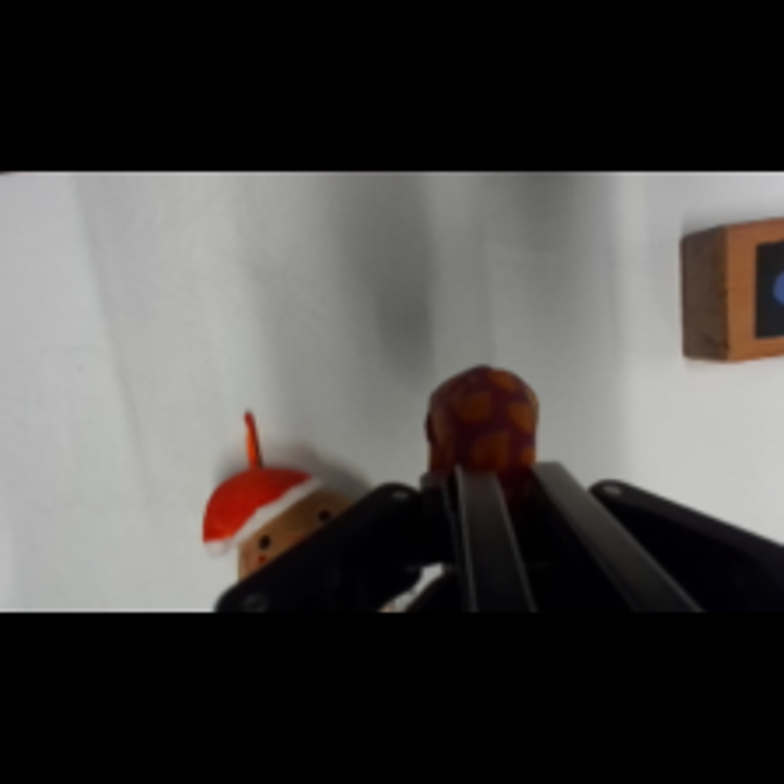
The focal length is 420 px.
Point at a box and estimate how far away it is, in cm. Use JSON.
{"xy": [733, 288], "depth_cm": 27.1}
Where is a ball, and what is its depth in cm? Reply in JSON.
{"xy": [481, 421], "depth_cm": 12.6}
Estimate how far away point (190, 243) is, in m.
0.287
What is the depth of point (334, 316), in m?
0.298
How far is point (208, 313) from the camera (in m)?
0.294
